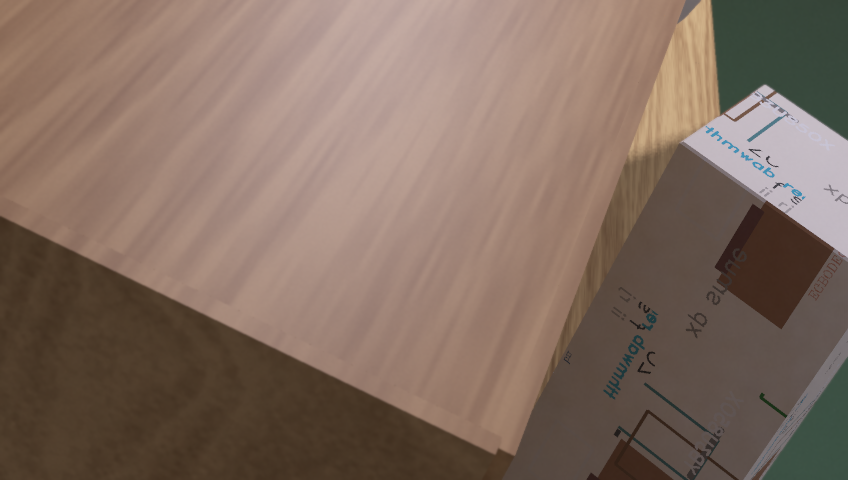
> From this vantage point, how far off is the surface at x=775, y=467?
1911 millimetres.
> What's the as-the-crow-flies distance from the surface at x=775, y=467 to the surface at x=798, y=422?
1353 millimetres.
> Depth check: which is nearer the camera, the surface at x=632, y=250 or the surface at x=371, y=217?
The surface at x=371, y=217.
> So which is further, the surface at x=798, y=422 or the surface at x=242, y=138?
The surface at x=798, y=422.
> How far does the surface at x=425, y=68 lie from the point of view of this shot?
396 millimetres.
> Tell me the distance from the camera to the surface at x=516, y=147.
383 millimetres.
